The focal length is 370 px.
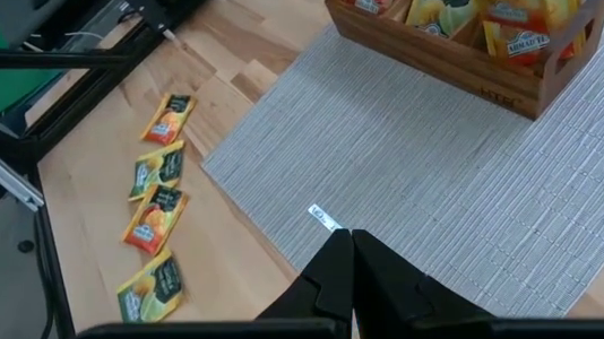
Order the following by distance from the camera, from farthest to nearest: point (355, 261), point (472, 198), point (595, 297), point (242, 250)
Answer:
point (242, 250) → point (472, 198) → point (595, 297) → point (355, 261)

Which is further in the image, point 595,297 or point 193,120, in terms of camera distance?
point 193,120

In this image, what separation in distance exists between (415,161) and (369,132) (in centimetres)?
5.7

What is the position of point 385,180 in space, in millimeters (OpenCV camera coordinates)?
(73, 10, 318)

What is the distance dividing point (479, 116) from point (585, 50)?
0.288 ft

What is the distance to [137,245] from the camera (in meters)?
0.42

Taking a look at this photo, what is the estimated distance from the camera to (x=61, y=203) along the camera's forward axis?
0.54 meters

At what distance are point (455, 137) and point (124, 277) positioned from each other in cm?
37.1

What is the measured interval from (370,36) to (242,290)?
0.28 metres

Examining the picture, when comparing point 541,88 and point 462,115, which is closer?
point 541,88

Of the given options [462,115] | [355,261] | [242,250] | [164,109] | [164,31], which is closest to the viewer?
[355,261]

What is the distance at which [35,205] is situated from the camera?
0.56m

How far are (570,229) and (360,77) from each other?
239mm

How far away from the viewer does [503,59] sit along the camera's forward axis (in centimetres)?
27.3

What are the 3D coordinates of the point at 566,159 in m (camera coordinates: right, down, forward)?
(0.193, -0.007, 0.257)

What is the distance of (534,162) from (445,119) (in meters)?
0.08

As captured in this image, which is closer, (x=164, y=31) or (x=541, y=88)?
(x=541, y=88)

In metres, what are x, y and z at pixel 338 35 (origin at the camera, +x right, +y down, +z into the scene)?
(0.044, -0.159, 0.439)

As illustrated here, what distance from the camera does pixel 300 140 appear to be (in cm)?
38.6

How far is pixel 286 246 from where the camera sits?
33.2cm

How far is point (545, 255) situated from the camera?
9.23 inches

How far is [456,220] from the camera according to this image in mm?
273

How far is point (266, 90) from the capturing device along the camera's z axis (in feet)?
1.48
